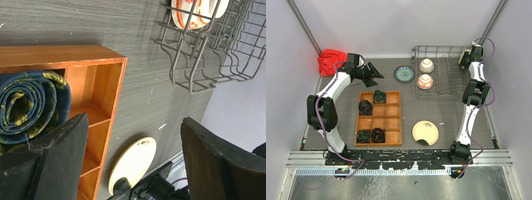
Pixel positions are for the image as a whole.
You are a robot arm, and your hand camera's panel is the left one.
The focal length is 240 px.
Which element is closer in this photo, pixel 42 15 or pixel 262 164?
pixel 262 164

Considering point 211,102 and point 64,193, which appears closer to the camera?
point 64,193

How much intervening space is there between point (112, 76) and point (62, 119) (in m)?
0.094

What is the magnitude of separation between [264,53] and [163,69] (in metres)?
0.414

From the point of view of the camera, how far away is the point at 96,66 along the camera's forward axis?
0.323 m

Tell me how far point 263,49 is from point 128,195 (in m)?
0.581

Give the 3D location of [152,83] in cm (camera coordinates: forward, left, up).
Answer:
(46.3, -3.9, 3.3)

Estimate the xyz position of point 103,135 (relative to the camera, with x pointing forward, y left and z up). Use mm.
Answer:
(345, 43, -52)

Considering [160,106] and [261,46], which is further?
[261,46]

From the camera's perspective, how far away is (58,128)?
0.117m

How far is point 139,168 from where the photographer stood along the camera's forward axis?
57.9cm

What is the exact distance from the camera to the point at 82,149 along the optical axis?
0.137 m

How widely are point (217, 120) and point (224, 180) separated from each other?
32.53 inches

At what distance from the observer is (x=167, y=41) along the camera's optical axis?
0.434m

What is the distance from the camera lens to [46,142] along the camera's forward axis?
0.318 ft

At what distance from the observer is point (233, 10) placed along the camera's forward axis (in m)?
0.600

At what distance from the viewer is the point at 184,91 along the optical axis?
60.0cm

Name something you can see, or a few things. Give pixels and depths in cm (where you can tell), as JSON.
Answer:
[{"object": "cream plate", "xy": [132, 164], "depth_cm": 55.2}, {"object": "rack", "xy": [215, 61]}, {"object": "tray", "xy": [36, 54], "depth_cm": 22.6}]
